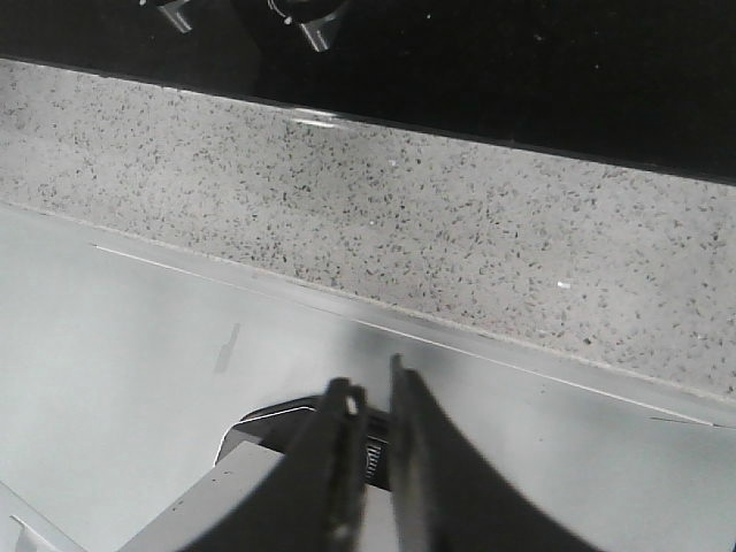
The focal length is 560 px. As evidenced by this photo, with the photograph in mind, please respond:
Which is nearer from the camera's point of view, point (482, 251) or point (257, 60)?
point (482, 251)

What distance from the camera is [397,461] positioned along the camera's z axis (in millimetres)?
98

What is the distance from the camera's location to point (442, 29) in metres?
0.28

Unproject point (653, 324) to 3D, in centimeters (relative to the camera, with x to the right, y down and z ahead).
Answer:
(11.6, 2.5, 22.8)

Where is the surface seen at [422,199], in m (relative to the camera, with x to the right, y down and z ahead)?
(0.027, -0.029, 0.264)

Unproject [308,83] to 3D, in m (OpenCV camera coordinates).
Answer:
(-0.028, -0.091, 0.289)

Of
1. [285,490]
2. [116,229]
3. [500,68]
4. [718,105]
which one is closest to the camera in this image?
[285,490]

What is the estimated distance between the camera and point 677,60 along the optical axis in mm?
244

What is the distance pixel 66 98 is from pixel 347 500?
13.03 inches

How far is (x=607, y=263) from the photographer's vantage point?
0.24 metres

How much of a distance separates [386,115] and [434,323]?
0.336 feet

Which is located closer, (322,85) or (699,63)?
(699,63)

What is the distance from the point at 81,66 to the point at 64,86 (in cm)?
1.6

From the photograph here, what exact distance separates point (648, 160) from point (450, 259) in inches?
3.59

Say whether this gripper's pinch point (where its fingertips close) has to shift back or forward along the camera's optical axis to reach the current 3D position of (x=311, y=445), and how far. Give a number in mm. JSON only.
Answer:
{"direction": "back", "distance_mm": 32}

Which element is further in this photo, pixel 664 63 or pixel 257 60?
pixel 257 60

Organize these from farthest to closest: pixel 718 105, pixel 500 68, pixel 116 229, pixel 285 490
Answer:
pixel 116 229 > pixel 500 68 > pixel 718 105 > pixel 285 490

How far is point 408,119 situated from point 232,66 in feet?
0.34

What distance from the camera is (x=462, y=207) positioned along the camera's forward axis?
0.26 m

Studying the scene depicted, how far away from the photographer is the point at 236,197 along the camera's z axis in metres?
0.29

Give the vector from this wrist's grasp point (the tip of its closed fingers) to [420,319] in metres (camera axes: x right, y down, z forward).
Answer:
(0.022, -0.007, 0.138)

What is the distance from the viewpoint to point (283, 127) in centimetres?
28.9

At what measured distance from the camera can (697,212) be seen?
9.19 inches

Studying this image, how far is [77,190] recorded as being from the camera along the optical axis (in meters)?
0.31

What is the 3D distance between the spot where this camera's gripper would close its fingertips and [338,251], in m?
0.16

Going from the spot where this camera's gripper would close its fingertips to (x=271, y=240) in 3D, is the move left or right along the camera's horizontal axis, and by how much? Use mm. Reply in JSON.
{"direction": "left", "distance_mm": 48}
